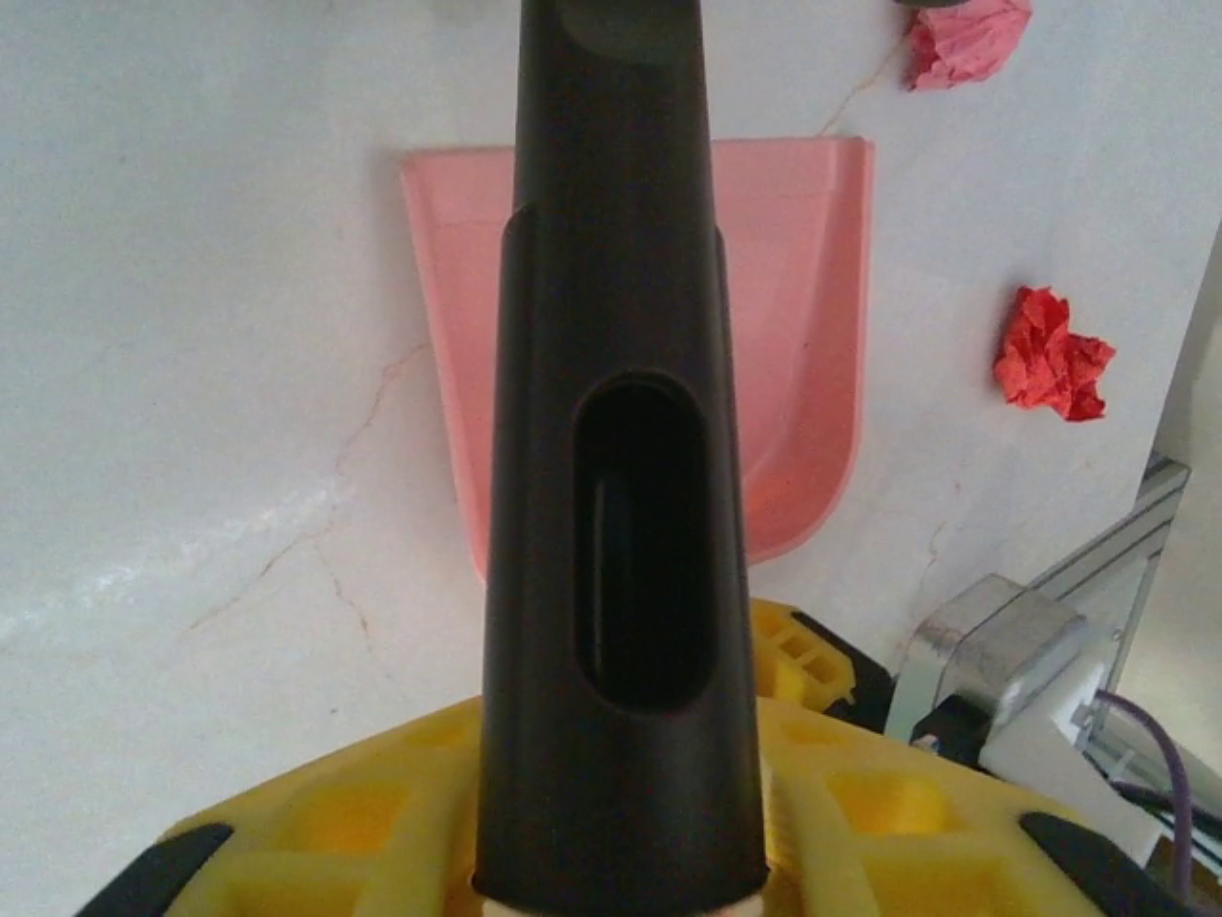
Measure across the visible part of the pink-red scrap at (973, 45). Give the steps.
Actual span ≈ 3.0 cm
Edges: (907, 45), (1016, 45)
Apparent span = 1016 - 907 = 109 px
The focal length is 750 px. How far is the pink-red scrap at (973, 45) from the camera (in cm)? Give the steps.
Distance = focal length × actual span / apparent span = 750 × 3.0 / 109 = 20.6 cm
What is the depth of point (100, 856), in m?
0.203
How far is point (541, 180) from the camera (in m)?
0.078
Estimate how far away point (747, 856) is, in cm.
6.4
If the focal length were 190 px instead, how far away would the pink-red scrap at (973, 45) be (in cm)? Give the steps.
Distance = focal length × actual span / apparent span = 190 × 3.0 / 109 = 5.2 cm
